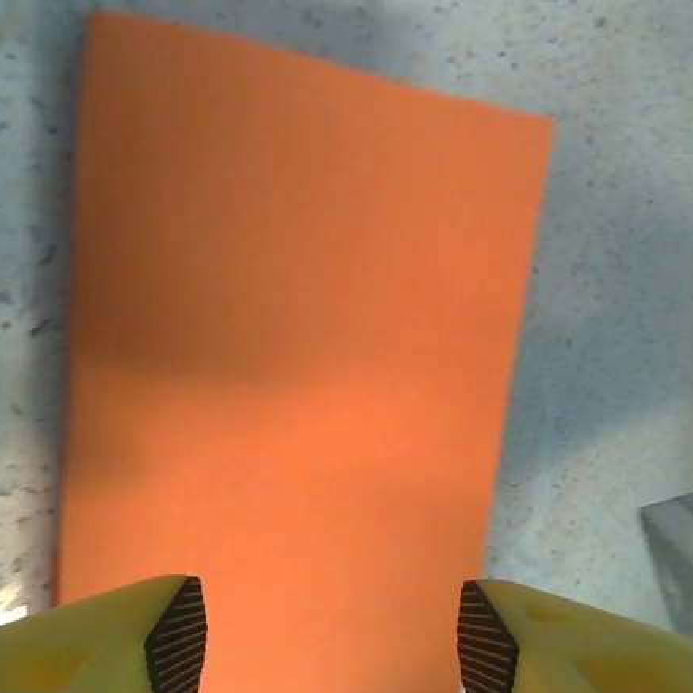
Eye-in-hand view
(1) Say whether the arm needs to shift left or right to align with the orange paper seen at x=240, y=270.
A: right B: left
Solution: B
(2) What's the camera's distance to the orange paper?
A: 30 cm B: 12 cm C: 19 cm
Solution: B
(3) Looking through the gripper camera, what's the vertical distance between the gripper's aim line and the orange paper?
A: up by 4 cm B: down by 4 cm
Solution: A
